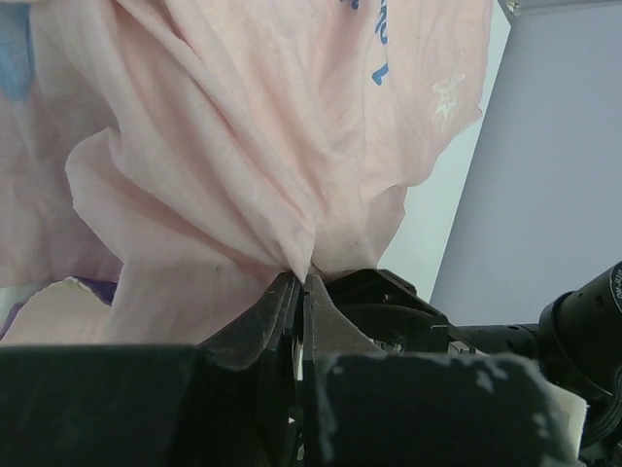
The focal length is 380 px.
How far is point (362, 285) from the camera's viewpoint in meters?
0.239

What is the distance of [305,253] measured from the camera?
14.2cm

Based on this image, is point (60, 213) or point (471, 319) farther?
point (471, 319)

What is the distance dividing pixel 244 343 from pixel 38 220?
0.231 m

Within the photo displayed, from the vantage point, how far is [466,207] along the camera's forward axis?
2.574 feet

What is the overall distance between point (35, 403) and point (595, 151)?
80.7 centimetres

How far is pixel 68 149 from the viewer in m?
0.234

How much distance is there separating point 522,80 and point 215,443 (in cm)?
86.1

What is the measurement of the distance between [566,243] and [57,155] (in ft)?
2.435

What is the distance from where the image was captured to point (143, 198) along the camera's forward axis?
155mm

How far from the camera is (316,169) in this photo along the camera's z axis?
6.82 inches

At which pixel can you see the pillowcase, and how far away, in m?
[244,165], 0.137 m

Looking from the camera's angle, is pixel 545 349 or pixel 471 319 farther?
pixel 471 319

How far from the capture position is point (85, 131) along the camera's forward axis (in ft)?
0.759

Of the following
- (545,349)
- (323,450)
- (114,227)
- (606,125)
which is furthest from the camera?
(606,125)

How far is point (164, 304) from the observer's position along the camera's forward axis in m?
0.158

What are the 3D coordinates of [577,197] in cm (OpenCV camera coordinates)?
(45.7, -6.8, 65.5)

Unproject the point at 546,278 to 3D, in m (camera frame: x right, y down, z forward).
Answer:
(0.417, 0.075, 0.679)
